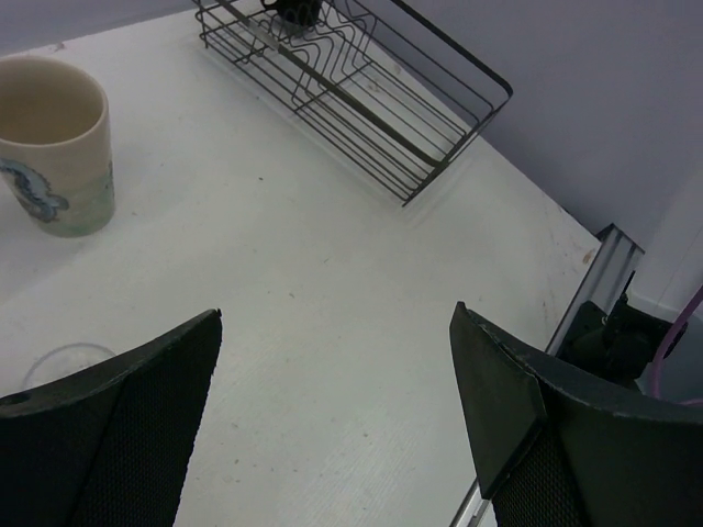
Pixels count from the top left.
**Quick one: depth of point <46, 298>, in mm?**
380 millimetres

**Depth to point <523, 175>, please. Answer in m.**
0.717 metres

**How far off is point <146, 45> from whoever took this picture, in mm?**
567 millimetres

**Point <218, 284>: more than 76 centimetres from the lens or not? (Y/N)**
N

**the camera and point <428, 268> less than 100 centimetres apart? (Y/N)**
Y

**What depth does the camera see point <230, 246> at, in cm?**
46.6 centimetres

